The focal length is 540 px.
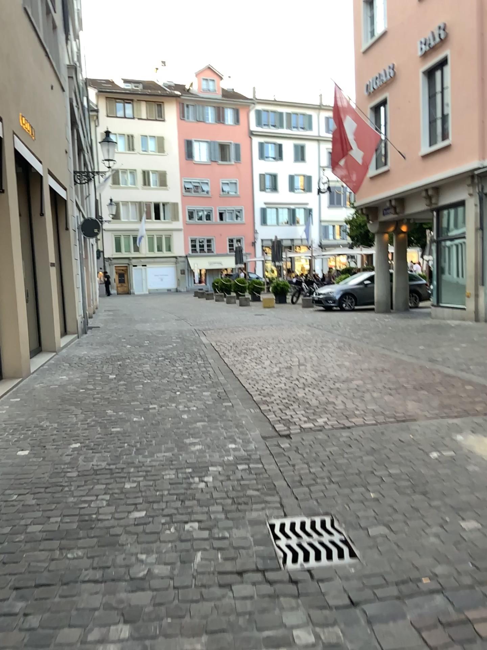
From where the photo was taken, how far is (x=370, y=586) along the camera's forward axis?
2311mm

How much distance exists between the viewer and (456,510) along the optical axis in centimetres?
296

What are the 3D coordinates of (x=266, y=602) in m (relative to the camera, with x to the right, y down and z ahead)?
(0.10, 1.16, 2.21)

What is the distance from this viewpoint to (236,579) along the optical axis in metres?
2.38

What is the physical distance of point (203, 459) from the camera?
3975 millimetres

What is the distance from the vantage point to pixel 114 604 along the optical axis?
2.19 metres

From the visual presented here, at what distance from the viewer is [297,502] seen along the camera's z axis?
3207 mm

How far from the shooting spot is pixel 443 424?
450 cm

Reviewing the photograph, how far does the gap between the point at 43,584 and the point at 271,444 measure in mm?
2240

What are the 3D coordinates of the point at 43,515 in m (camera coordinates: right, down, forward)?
(-1.12, 1.11, 3.03)

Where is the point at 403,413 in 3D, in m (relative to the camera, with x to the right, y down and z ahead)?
(1.44, 0.86, 4.85)

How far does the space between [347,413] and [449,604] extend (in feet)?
9.25

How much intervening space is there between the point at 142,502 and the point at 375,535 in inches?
53.3

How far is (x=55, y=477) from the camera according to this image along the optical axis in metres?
3.64

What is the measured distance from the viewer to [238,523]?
2.95m

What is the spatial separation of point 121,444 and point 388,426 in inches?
86.9
